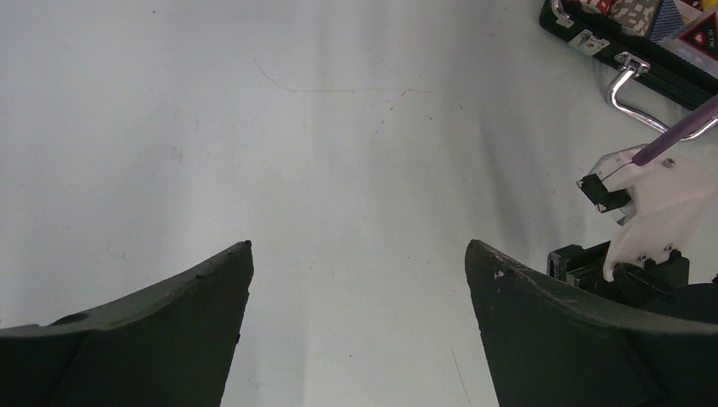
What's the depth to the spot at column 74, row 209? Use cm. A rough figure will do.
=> about 29 cm
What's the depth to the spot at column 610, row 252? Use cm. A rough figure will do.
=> about 22 cm
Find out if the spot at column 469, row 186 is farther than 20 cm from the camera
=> yes
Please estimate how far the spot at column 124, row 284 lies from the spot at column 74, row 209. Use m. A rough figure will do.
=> about 0.07 m
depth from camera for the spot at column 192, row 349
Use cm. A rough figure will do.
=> about 10 cm
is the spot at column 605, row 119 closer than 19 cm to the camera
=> no
